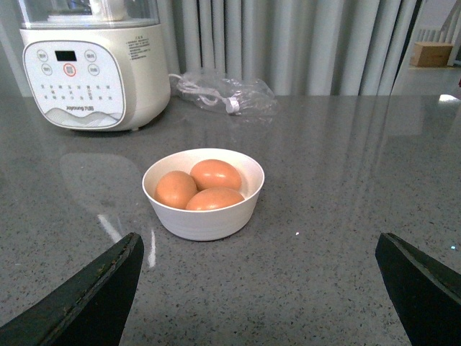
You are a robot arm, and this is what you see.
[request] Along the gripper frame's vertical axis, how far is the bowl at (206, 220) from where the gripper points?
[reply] 8.2 centimetres down
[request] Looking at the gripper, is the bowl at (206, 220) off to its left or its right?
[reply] left
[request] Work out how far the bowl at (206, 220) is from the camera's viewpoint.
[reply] 24.0 centimetres
